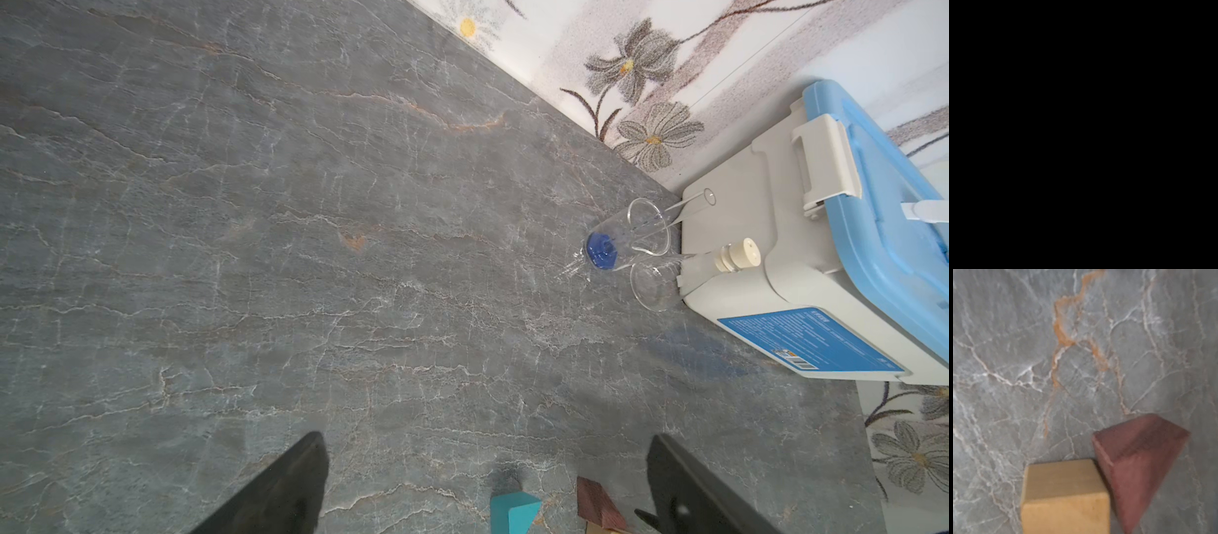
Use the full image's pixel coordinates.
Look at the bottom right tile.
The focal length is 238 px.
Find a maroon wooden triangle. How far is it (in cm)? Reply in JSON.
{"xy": [1136, 472], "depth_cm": 7.9}
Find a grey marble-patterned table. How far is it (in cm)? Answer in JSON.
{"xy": [954, 368], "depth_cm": 8.8}
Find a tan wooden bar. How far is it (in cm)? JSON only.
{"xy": [1066, 533], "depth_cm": 7.9}
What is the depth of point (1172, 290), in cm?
9.6
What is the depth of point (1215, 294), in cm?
10.0
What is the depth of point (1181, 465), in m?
0.12
